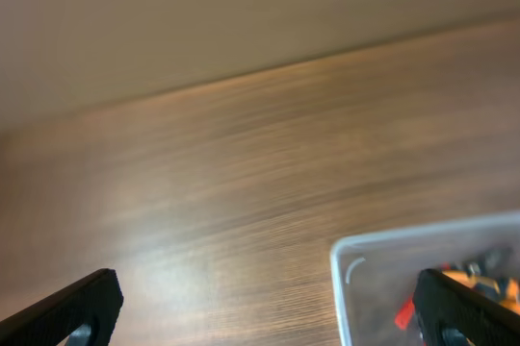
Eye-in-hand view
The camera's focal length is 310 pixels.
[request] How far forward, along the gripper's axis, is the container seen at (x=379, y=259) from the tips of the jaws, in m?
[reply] approx. 0.236 m
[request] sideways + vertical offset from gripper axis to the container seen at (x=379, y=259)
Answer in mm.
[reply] 138 mm to the right, then 198 mm down
